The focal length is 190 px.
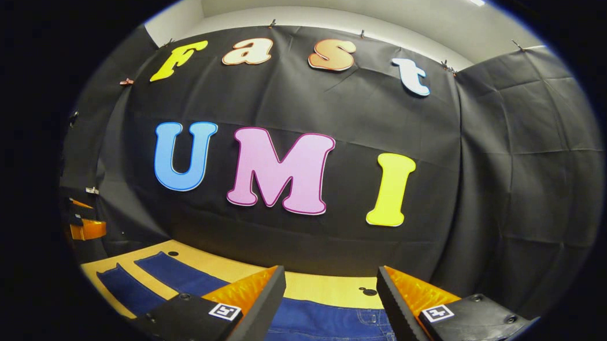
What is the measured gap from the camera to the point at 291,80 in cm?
61.0

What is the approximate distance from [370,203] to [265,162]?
399 millimetres

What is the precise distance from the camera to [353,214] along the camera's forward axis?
1.997 feet

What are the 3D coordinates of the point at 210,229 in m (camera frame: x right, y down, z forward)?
(-0.381, 0.255, 0.637)

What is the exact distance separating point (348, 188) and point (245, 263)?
53.8 centimetres

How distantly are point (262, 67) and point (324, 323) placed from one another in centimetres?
98.8

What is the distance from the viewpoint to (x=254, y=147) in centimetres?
61.4

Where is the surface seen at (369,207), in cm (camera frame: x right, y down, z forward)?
(22.9, 14.7, 60.8)

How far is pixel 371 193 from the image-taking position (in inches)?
23.90

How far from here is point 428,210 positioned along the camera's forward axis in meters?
0.604

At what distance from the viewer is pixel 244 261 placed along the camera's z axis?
63.5 centimetres

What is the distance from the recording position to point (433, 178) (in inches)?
23.84

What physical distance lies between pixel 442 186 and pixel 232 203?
83.4 cm

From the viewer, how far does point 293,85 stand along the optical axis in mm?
611

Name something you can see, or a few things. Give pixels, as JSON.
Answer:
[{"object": "waist", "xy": [386, 330]}]
